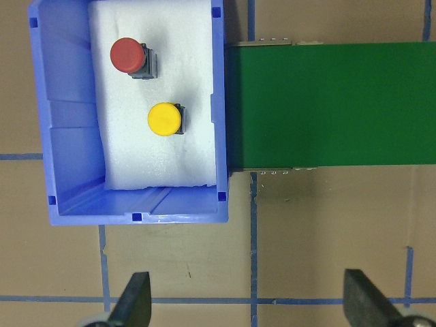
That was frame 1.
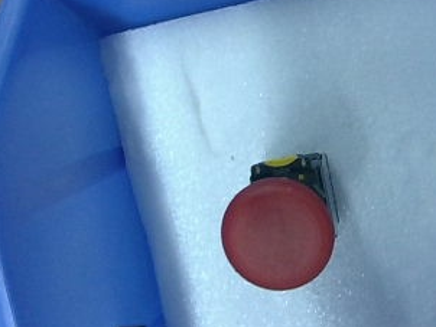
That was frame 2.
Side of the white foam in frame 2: right.
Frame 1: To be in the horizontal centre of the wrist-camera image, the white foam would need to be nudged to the right.
